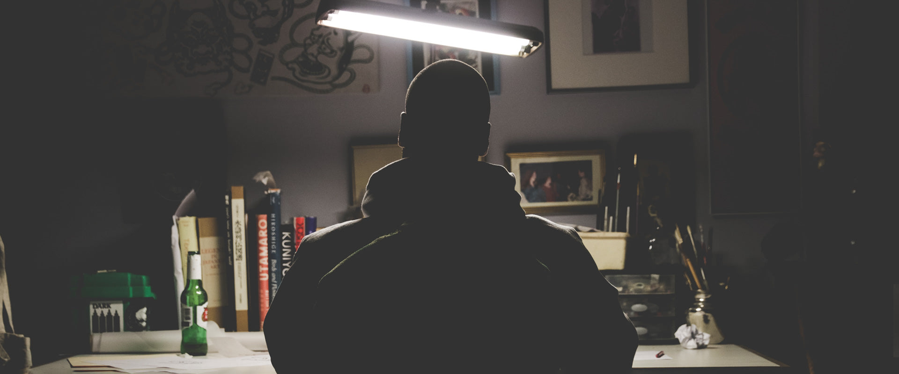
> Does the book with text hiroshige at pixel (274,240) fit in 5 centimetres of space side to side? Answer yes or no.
yes
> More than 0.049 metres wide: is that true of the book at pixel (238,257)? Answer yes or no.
no
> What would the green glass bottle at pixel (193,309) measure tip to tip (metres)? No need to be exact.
Approximately 0.23 metres.
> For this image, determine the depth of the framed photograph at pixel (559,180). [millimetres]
That's 1915 millimetres.
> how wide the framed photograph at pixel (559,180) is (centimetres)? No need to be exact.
About 23 centimetres, judging by the image.
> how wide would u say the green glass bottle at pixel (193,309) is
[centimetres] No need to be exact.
Around 5 centimetres across.
